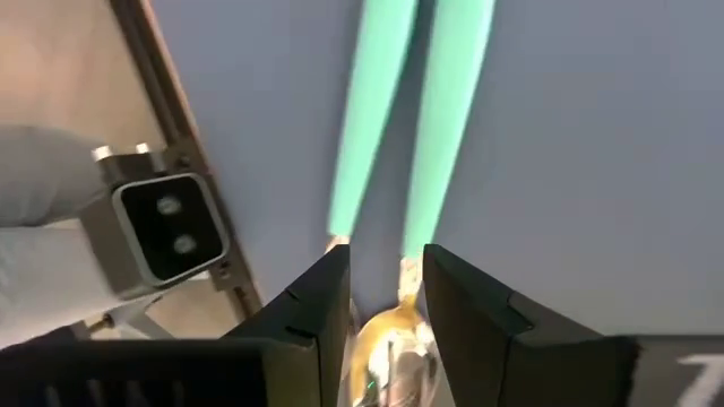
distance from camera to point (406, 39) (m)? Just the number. 0.140
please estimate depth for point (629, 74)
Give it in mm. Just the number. 123
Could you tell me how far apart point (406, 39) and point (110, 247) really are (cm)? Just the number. 14.2
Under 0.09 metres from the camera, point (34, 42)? No.
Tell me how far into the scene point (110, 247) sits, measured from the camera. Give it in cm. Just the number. 14.6
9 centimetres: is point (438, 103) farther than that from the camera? Yes.
